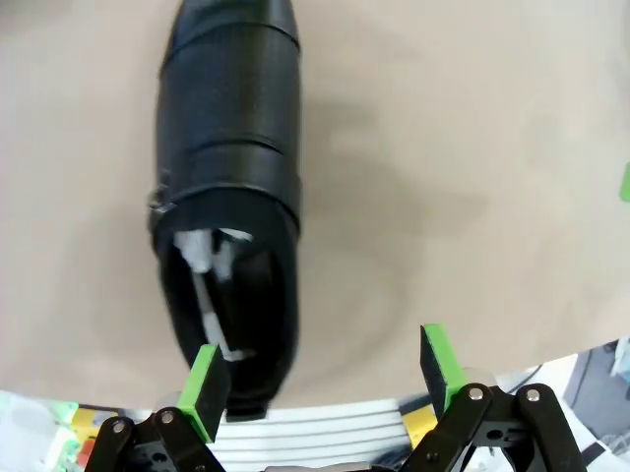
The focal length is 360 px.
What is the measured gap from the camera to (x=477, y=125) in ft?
0.780

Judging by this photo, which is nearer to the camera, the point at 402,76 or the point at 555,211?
the point at 402,76

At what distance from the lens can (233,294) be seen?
6.54 inches

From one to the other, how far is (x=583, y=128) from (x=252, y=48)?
0.943 feet

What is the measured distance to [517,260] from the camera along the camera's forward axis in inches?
10.83

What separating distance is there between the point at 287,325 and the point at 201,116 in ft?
0.354

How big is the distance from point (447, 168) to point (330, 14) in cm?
13.7

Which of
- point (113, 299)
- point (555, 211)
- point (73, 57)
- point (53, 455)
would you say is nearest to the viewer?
point (73, 57)

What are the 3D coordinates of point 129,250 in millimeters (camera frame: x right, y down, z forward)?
(-134, 6, 233)

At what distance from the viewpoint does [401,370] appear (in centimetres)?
29.1

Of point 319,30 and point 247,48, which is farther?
point 319,30

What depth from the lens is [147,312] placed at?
0.248 meters

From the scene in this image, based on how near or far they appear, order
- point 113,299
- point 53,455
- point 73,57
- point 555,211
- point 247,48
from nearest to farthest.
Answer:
point 247,48, point 73,57, point 113,299, point 555,211, point 53,455

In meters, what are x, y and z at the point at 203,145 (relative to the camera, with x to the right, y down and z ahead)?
(-0.050, -0.043, 0.148)

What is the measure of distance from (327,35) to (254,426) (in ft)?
1.596

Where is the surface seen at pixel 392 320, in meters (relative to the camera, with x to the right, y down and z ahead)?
(0.060, 0.062, 0.275)

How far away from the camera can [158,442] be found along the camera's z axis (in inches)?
3.38

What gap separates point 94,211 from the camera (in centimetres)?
22.2

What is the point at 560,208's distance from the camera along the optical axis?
267 mm

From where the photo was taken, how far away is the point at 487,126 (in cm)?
23.9

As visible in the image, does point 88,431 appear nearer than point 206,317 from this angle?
No

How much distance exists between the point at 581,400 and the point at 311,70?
2585mm

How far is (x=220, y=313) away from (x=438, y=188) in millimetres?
174
